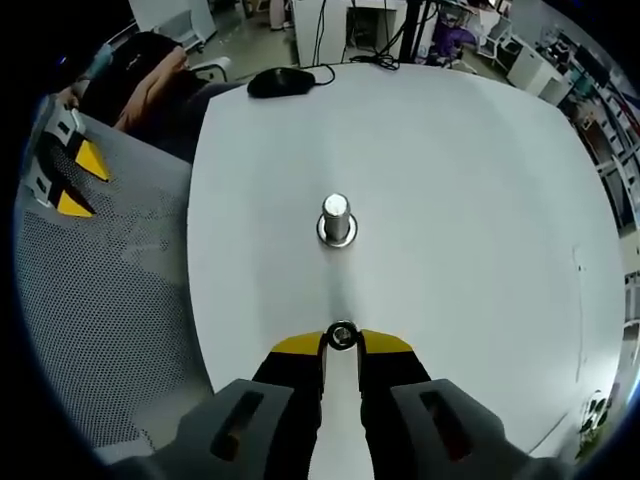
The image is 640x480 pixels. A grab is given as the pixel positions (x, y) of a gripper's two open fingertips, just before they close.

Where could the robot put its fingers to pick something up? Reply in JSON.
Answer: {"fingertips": [[310, 222], [361, 219]]}

